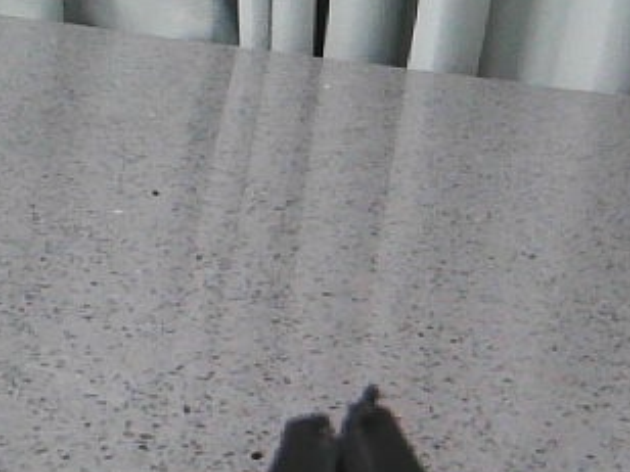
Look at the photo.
depth from camera for the point at (577, 17)
(1) 211 cm (2) 66 cm (3) 98 cm (4) 144 cm
2
depth from camera for the point at (17, 3)
(1) 65 cm (2) 38 cm (3) 111 cm
1
depth from camera for the point at (27, 27)
(1) 32 cm (2) 122 cm (3) 63 cm
3
depth from camera for the point at (459, 7)
(1) 66 cm (2) 245 cm (3) 34 cm (4) 127 cm
1
depth from camera for the point at (485, 233)
(1) 20 cm (2) 29 cm (3) 42 cm
3
depth from camera for the point at (119, 246)
(1) 68 cm (2) 126 cm (3) 37 cm
3
